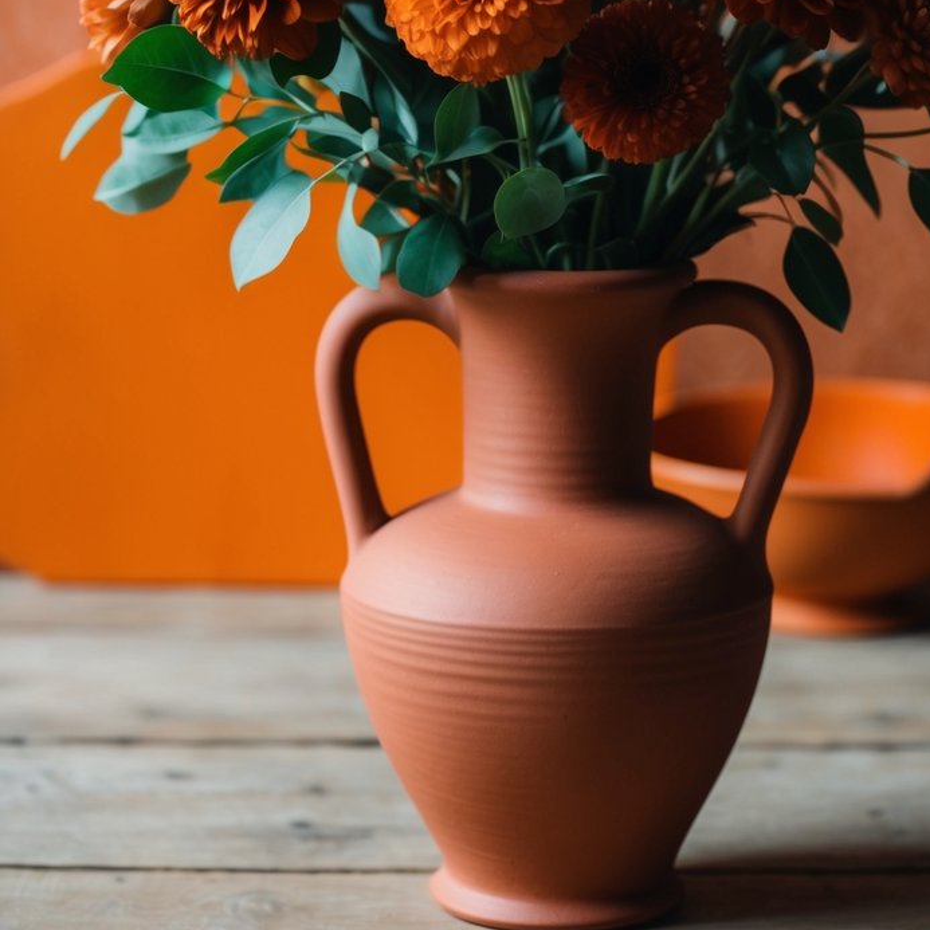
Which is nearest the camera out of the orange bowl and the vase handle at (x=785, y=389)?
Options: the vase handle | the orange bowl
the vase handle
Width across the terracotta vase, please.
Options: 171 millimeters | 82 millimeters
171 millimeters
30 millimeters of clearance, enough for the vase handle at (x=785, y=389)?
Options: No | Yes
No
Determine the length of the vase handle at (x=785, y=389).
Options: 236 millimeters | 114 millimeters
114 millimeters
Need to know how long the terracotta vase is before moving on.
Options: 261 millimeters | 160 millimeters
261 millimeters
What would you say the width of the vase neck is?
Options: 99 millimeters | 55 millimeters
99 millimeters
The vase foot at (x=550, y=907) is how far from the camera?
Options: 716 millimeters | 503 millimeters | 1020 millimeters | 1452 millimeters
1020 millimeters
